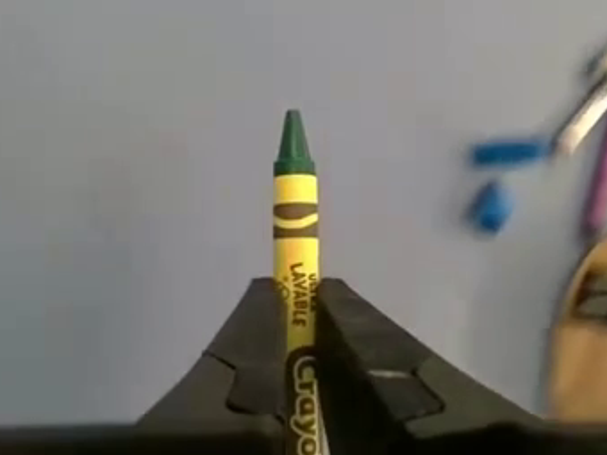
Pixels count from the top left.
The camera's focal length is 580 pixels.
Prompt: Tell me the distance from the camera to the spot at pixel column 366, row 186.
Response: 19.2 centimeters

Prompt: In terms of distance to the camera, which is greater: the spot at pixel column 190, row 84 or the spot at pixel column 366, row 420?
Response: The spot at pixel column 190, row 84

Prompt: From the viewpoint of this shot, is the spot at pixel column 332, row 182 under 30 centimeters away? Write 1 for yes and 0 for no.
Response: 1

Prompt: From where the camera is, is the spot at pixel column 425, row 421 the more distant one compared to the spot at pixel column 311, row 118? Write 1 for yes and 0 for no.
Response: 0

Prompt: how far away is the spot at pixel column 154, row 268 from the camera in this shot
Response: 14.5 centimeters

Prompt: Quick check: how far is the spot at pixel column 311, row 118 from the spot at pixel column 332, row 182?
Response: 2.1 centimeters

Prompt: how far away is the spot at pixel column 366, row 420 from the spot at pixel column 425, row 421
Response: 1.2 centimeters

